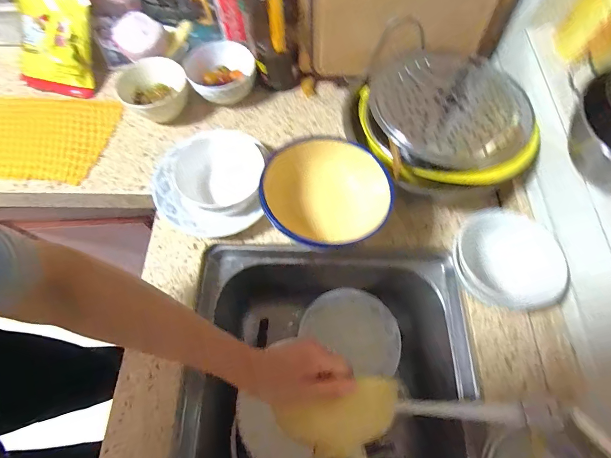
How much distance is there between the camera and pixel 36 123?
65.5 centimetres

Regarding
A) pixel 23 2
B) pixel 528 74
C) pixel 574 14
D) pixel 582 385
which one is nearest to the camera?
pixel 582 385

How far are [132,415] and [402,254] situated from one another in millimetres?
457

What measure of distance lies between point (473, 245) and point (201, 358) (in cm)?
38.9

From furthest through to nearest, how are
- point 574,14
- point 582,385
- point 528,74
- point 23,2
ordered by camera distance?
point 23,2 > point 528,74 > point 574,14 > point 582,385

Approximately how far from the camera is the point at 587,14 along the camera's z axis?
450 mm

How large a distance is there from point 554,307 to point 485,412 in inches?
9.25

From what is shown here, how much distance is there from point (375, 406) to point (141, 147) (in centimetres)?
58.5

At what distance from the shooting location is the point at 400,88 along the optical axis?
51.5 cm

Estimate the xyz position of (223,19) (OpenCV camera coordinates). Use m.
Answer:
(-0.154, -0.392, 0.618)

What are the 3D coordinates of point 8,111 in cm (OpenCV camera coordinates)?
(-60.7, -24.1, 67.4)

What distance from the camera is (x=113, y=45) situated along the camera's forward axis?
667mm

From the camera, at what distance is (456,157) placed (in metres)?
0.48

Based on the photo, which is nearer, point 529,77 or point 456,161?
point 456,161

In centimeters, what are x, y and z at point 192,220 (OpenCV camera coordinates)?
(-18.0, -1.3, 52.7)

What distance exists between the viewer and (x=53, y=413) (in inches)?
27.39

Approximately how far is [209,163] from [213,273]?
19.1cm

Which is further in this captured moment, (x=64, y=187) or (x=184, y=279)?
(x=64, y=187)

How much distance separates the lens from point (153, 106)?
0.59 meters

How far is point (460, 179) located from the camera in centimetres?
46.9

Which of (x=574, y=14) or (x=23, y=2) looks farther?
(x=23, y=2)

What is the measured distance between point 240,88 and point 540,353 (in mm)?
645

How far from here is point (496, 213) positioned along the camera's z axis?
47.5cm
